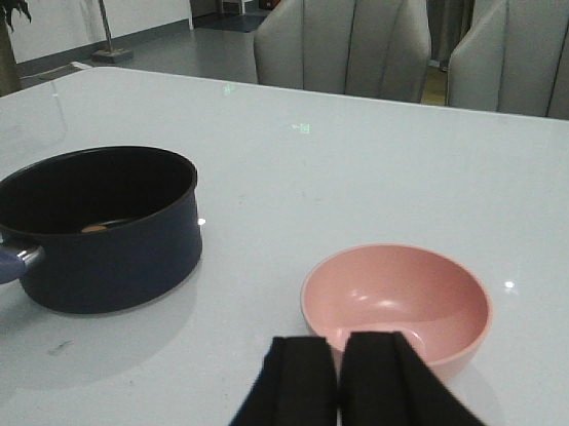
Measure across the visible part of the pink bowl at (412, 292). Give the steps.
Real span ~ 13.1 cm
Opposite edges: (303, 284), (488, 326)
Span in the image = sqrt((488 - 303)**2 + (326 - 284)**2) = 190 px
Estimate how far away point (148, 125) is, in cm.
81.2
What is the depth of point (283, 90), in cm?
95.6
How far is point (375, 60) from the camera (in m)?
1.300
